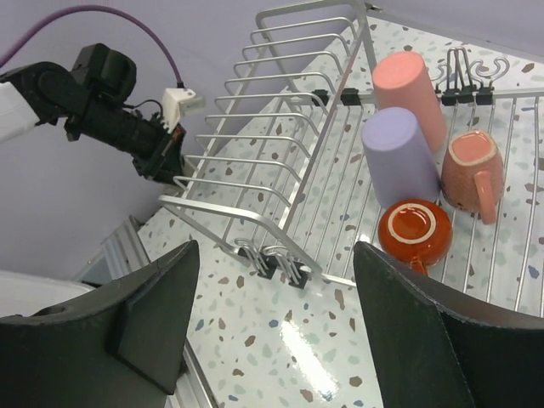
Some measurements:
Q1. Which way must the camera pan, left or right, for the orange-red cup @ (414, 229) to arrive at the middle of the frame?
A1. Right.

Q2. After a pan to centre the orange-red cup @ (414, 229) that goes twice as far as needed, on which side of centre does the orange-red cup @ (414, 229) end up, right or left?
A2. Left.

